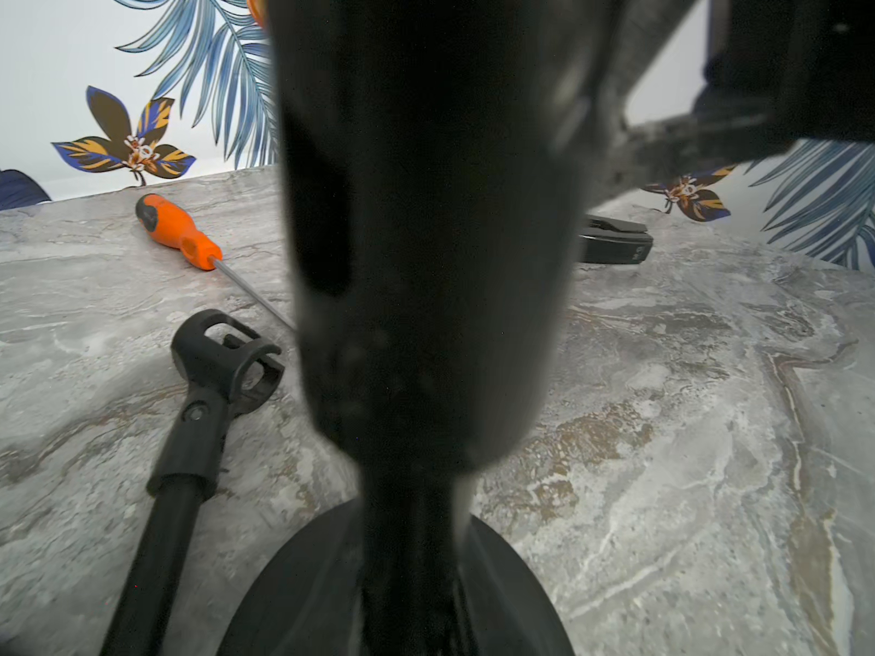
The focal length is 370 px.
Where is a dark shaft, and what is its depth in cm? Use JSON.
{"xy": [145, 602], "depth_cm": 11.4}
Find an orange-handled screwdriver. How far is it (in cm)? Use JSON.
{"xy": [167, 222], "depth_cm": 29.6}
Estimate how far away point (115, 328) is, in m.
0.231
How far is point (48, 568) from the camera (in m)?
0.133
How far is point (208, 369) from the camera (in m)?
0.173
